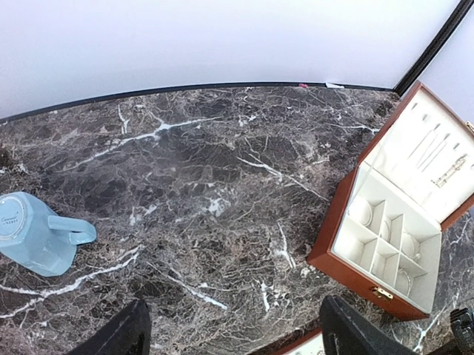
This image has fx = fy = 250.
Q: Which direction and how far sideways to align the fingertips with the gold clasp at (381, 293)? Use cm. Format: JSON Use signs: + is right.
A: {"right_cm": 20.6}
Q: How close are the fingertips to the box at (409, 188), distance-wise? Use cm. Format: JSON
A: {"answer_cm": 41.9}
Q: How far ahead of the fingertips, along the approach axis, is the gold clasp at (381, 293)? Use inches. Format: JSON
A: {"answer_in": 5.3}
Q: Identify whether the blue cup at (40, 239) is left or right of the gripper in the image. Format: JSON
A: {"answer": "left"}
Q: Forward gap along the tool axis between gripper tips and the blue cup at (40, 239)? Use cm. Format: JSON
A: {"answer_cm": 9.4}
